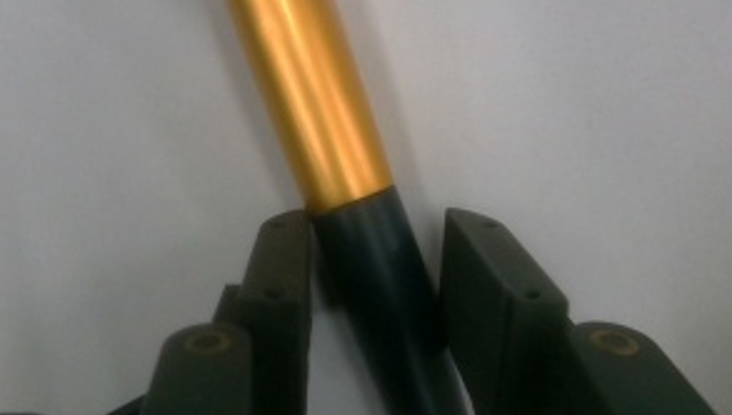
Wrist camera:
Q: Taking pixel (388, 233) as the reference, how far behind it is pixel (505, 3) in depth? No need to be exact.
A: about 24 mm
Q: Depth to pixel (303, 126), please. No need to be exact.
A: about 84 mm
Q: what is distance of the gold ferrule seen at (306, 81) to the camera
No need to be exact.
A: about 83 mm
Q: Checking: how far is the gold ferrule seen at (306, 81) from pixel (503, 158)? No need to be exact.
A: about 48 mm
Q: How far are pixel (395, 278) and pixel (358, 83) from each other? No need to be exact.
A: about 32 mm
